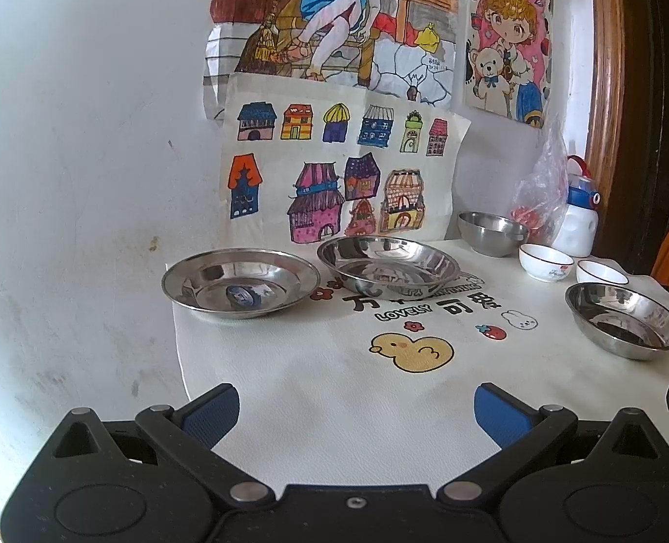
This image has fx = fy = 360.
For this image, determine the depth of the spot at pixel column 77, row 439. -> 7.1 centimeters
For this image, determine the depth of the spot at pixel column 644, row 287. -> 46.6 centimeters
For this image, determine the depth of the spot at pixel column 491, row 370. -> 27.2 centimeters
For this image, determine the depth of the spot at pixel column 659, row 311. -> 32.0 centimeters
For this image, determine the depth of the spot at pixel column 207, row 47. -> 35.1 centimeters
